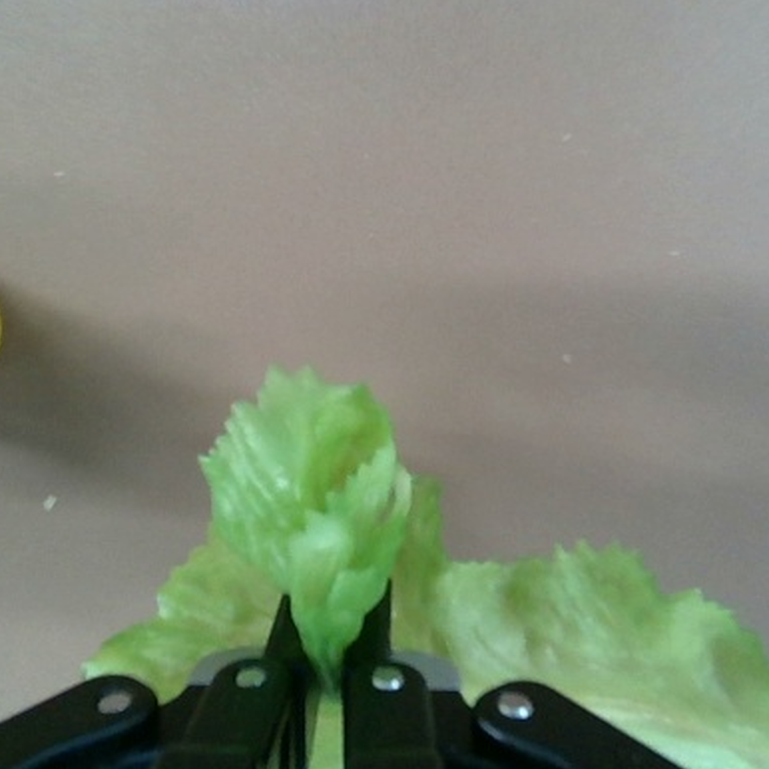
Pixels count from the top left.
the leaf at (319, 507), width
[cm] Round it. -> 3 cm
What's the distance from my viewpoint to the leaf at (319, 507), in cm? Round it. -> 13 cm
